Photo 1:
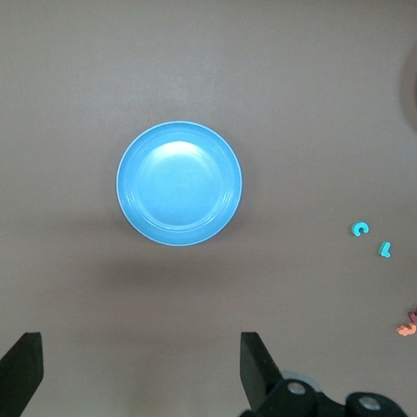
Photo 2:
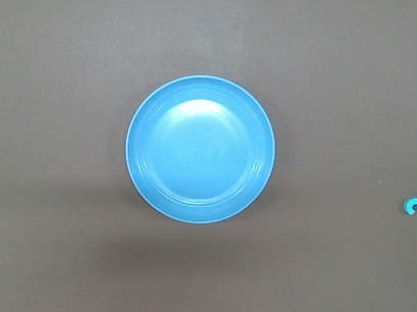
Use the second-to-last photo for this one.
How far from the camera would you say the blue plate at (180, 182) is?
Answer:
22 inches
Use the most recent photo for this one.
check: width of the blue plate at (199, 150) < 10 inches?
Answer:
Yes
